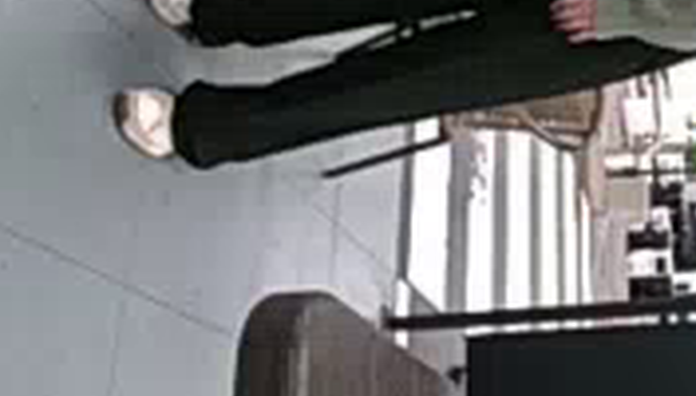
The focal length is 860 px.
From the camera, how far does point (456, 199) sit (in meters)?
2.762

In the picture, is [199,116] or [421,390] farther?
[199,116]

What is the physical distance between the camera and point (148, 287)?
1.334 metres

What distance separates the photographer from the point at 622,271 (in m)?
4.848

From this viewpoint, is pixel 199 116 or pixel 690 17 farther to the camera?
pixel 199 116

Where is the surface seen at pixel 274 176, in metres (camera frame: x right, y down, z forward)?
(-0.132, -0.040, 1.721)

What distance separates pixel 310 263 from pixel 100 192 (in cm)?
60.6

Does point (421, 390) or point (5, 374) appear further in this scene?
point (5, 374)

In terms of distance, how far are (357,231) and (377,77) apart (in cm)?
79.6

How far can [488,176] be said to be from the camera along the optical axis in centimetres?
312.4

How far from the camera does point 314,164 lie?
1.877m

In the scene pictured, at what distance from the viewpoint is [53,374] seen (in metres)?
1.145

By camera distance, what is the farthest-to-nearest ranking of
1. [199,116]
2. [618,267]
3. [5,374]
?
1. [618,267]
2. [199,116]
3. [5,374]

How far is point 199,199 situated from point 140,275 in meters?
0.197

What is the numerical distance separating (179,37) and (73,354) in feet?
1.841

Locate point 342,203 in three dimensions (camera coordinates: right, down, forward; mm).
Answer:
(-6, 15, 1975)

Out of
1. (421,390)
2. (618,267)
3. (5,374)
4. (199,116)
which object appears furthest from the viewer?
(618,267)

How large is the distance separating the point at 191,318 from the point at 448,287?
128.9cm

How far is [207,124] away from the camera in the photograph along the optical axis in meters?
1.351

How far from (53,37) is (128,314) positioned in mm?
387

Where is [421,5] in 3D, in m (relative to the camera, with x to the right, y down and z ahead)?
(0.115, -0.290, 1.318)

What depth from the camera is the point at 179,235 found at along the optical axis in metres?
1.423

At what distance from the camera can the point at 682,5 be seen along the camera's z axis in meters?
1.088
